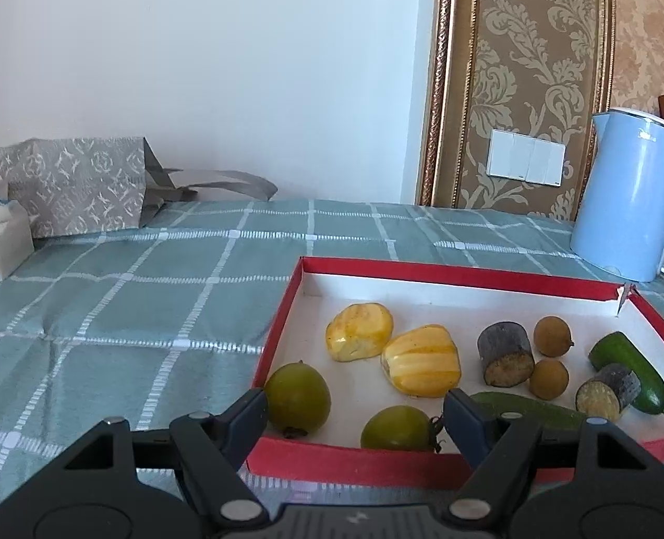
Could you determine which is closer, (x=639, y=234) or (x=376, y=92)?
(x=639, y=234)

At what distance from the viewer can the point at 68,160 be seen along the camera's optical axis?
40.7cm

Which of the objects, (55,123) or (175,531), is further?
(55,123)

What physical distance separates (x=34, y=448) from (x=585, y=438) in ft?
0.820

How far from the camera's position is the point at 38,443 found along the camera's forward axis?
6.21 inches

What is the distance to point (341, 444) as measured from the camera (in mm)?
184

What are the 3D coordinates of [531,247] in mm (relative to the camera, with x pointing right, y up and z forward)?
(268, 34, 478)

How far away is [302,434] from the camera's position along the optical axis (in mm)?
181

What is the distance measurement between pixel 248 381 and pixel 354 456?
0.331 feet

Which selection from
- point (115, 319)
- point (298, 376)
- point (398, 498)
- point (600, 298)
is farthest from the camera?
point (600, 298)

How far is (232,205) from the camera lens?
0.561 meters

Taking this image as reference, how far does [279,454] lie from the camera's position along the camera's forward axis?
0.152 metres

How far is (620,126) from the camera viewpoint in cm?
39.1

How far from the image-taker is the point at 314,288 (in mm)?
319

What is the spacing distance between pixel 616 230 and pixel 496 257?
190 mm

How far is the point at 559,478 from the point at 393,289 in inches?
7.88

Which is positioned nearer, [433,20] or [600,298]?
[600,298]

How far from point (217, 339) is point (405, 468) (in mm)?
165

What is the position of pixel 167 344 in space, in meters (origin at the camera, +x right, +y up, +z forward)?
(-0.116, -0.051, 0.253)

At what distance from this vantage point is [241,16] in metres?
0.612

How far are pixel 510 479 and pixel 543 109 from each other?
765 mm

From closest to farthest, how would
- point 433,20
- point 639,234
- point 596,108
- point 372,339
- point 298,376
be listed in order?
1. point 298,376
2. point 372,339
3. point 639,234
4. point 433,20
5. point 596,108

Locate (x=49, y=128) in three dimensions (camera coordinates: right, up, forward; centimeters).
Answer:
(-62.1, 32.3, 65.0)
